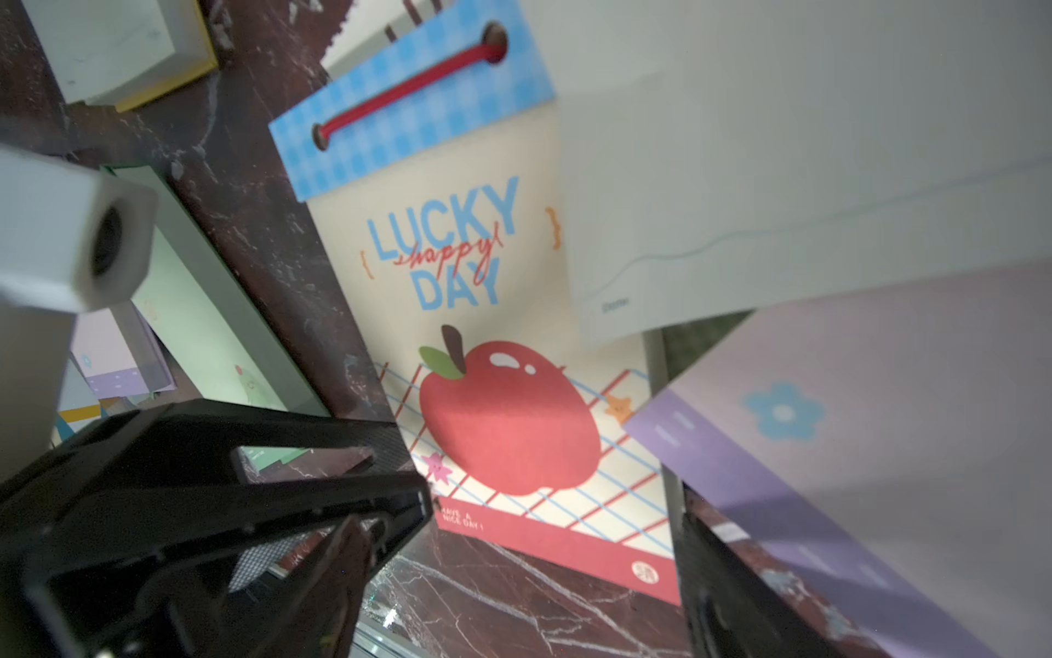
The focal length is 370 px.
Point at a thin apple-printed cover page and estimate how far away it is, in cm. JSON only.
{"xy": [513, 405], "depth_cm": 10.6}
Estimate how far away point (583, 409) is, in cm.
9.4
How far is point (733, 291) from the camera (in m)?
0.066
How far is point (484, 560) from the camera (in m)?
0.175
